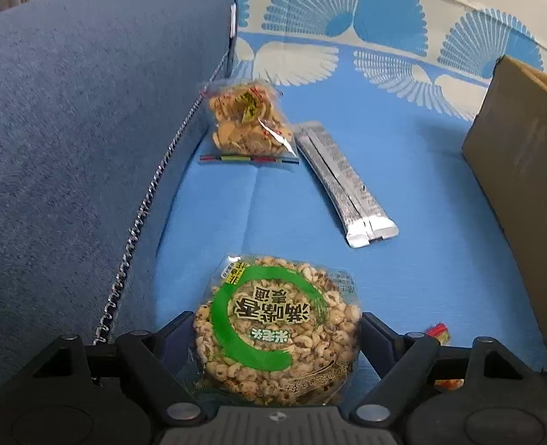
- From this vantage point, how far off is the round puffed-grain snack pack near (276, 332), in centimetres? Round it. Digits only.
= 13
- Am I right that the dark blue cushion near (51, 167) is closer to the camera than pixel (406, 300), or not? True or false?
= true
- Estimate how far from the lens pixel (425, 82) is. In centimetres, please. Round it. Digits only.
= 44
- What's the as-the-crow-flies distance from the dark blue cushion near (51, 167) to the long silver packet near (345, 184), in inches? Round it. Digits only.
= 8
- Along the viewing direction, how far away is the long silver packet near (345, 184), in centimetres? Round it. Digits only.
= 24
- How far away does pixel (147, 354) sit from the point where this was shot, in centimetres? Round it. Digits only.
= 8
